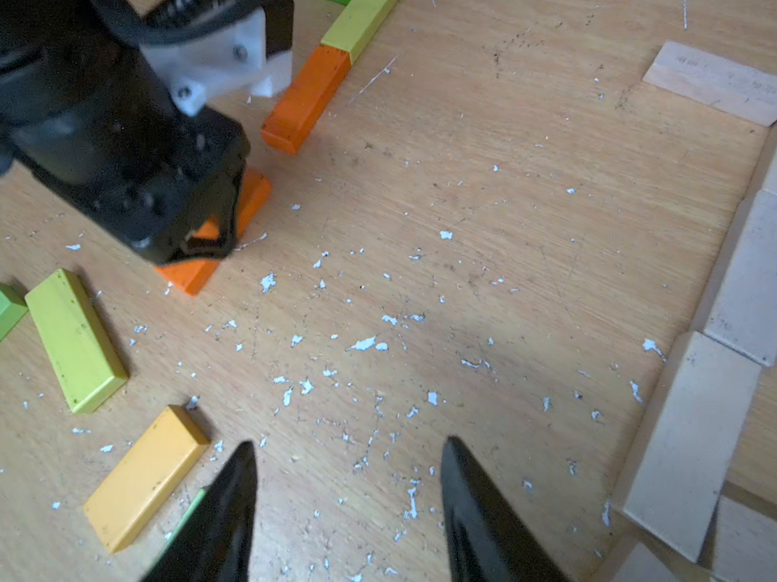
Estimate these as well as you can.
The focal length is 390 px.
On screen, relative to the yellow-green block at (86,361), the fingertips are lower.
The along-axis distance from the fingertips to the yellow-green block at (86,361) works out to 11.2 centimeters.
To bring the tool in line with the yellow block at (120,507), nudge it left.
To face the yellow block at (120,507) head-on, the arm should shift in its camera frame down.
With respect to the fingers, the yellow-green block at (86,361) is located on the left.
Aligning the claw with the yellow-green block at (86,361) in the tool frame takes 15.2 centimeters to the left and 7.5 centimeters down.
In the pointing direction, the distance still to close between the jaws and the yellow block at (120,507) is 5.5 centimeters.
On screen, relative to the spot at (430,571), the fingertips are higher.
